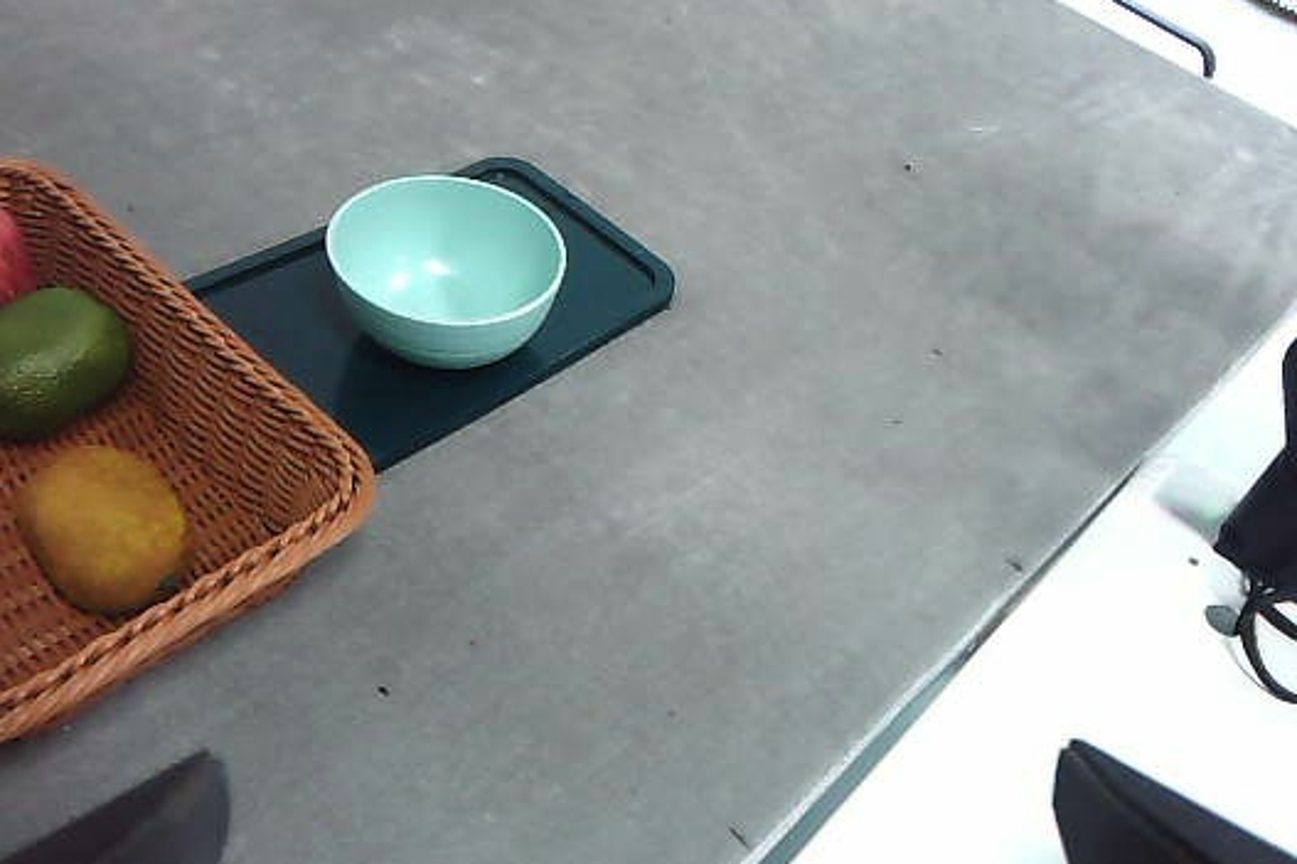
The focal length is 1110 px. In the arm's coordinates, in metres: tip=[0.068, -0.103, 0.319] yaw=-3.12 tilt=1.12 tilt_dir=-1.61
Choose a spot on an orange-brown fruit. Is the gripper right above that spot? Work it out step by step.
Orange-brown fruit: at (107, 530)
Going straight down, the gripper lands: below the picture
Error right in the picture ~ -0.180 m
Error up in the picture ~ 0.227 m
Picture right, in the arm's axes = (cos(yaw), sin(yaw)) = (cos(-3.12), sin(-3.12)) = (-1.000, -0.022)
Picture up, in the arm's axes = (-sin(yaw), cos(yaw)) = (0.022, -1.000)
Move = error right * picture right + error up * picture up = -0.180 * (-1.000, -0.022) + 0.227 * (0.022, -1.000) = (0.185, -0.223) m
Target = tip + move = (0.068, -0.103) + (0.185, -0.223) = (0.253, -0.326) m
Length of the move = sqrt(0.185**2 + (-0.223)**2) = 0.290 m
Lined up (within 0.02 m)? 0.290 >= 0.02, so no
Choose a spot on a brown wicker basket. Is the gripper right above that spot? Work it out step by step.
Brown wicker basket: at (252, 464)
Going straight down, the gripper lands: below the picture
Error right in the picture ~ -0.144 m
Error up in the picture ~ 0.290 m
Picture right, in the arm's axes = (cos(yaw), sin(yaw)) = (cos(-3.12), sin(-3.12)) = (-1.000, -0.022)
Picture up, in the arm's axes = (-sin(yaw), cos(yaw)) = (0.022, -1.000)
Move = error right * picture right + error up * picture up = -0.144 * (-1.000, -0.022) + 0.290 * (0.022, -1.000) = (0.150, -0.287) m
Target = tip + move = (0.068, -0.103) + (0.150, -0.287) = (0.218, -0.390) m
Length of the move = sqrt(0.150**2 + (-0.287)**2) = 0.324 m
Lined up (within 0.02 m)? 0.324 >= 0.02, so no
